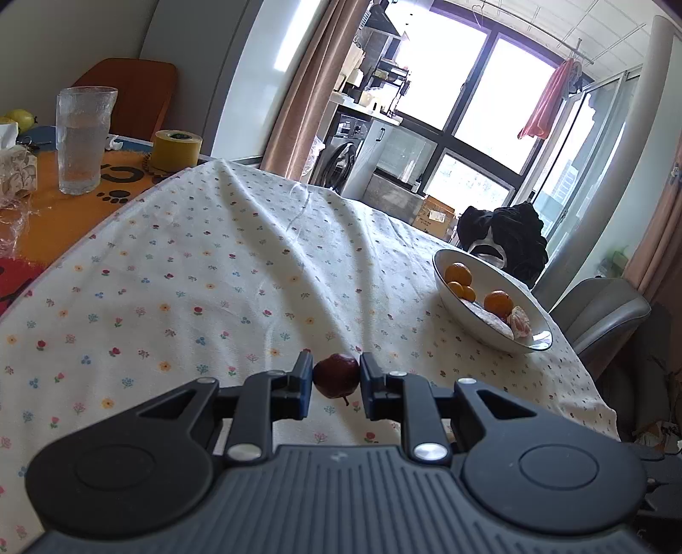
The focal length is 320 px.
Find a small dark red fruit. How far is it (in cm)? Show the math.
Location: (337, 373)
Opposite edges: (327, 397), (344, 354)
Span in the image = √((344 - 327)² + (397 - 354)²) = 46 px
Real span ≈ 2.0 cm
Distance = focal length × real span / span in the image = 320 × 2.0 / 46 = 13.9 cm
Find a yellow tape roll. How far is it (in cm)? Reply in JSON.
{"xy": [176, 148], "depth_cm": 40.2}
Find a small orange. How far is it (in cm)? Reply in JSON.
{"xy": [458, 272], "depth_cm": 40.8}
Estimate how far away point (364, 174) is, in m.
2.591
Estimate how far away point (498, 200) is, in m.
2.622
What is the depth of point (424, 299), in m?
0.377
